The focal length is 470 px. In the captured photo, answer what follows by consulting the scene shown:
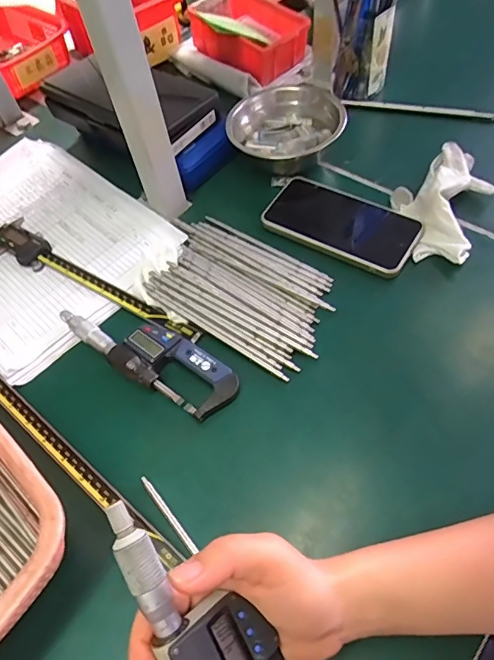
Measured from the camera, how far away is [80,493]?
1.179ft

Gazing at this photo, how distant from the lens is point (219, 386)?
392 mm

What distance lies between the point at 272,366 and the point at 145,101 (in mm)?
253

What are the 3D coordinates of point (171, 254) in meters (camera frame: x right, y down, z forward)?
(-0.075, -0.074, 0.478)

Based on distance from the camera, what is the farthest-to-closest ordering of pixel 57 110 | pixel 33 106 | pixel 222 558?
pixel 33 106, pixel 57 110, pixel 222 558

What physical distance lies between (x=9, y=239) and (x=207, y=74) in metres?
0.342

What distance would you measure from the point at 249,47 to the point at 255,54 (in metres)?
0.011

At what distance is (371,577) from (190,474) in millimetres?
163

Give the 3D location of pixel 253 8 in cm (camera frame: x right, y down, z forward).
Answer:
(1.0, -42.9, 65.4)

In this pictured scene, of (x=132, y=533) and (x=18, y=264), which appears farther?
(x=18, y=264)

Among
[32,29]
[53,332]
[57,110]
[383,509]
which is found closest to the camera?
[383,509]

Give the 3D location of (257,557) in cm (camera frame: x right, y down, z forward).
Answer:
(0.5, 11.0, 22.0)

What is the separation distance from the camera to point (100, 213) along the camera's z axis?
0.534 meters

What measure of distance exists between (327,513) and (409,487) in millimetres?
65

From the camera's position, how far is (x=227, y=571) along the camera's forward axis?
0.700ft

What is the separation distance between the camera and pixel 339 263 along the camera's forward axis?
17.98 inches

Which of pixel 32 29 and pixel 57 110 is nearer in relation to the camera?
pixel 57 110

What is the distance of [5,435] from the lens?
31.9cm

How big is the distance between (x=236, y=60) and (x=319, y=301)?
0.385 m

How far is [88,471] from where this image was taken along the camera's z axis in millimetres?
370

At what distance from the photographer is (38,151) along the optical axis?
0.598 metres

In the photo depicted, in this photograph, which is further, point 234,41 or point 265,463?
point 234,41

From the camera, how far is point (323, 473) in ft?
1.160
